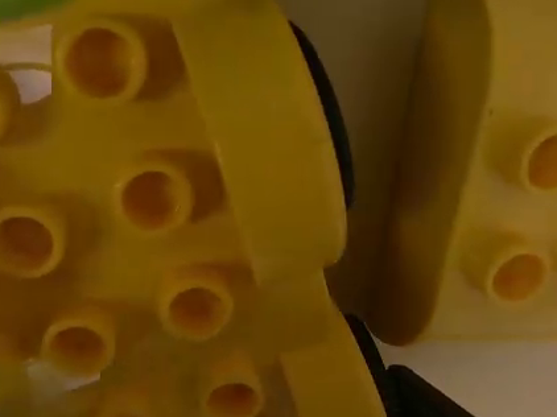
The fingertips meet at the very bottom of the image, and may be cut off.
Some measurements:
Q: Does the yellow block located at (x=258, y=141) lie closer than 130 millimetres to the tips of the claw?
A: yes
